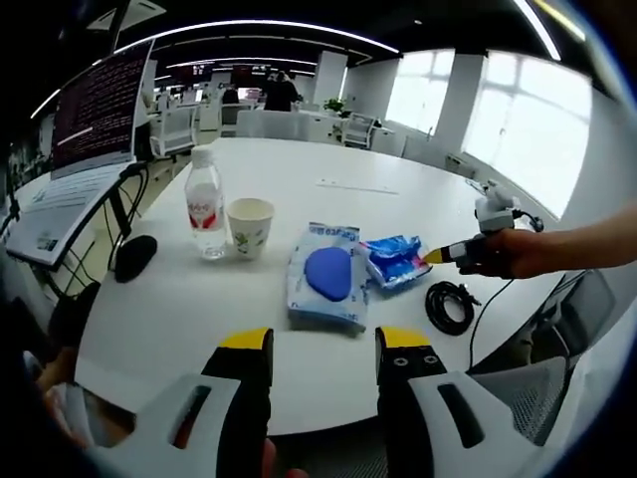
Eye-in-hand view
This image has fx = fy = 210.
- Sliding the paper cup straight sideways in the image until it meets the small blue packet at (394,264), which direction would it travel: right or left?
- Right.
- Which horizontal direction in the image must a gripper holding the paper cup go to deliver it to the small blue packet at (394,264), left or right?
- Right.
